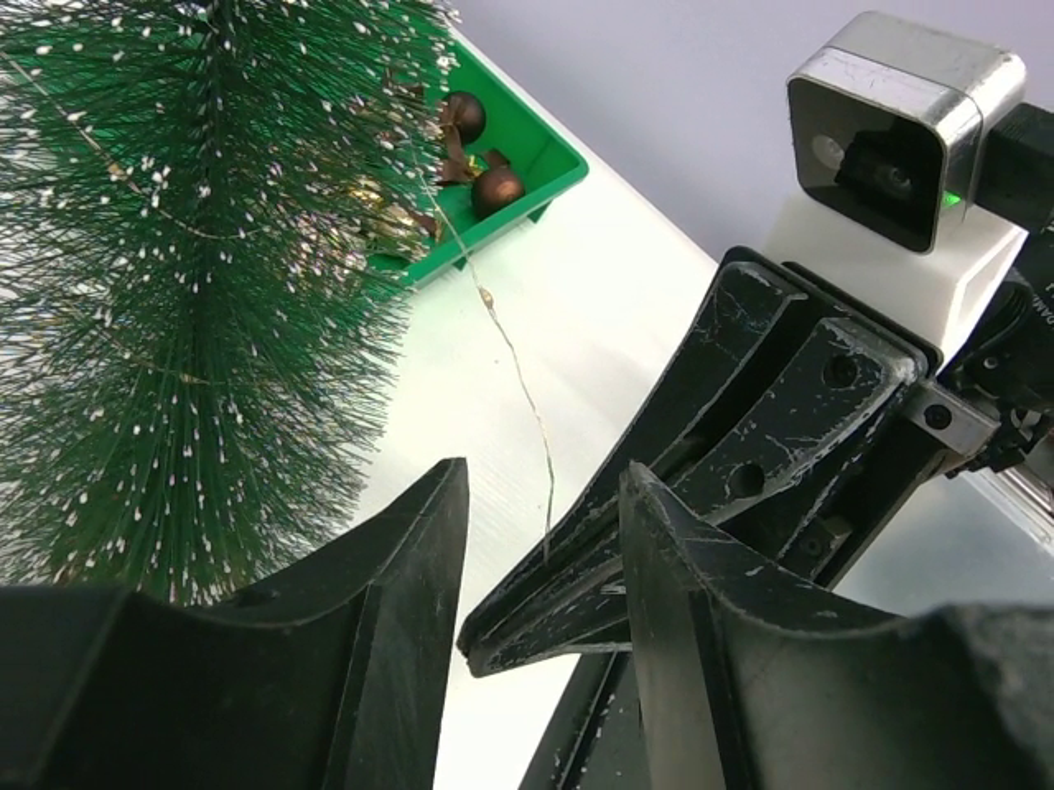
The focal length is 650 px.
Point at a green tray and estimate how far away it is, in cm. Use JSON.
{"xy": [544, 157], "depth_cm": 61.5}
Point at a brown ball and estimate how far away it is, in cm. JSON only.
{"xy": [499, 188], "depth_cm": 55.2}
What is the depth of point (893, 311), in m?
0.159
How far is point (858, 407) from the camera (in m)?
0.143
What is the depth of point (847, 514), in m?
0.174
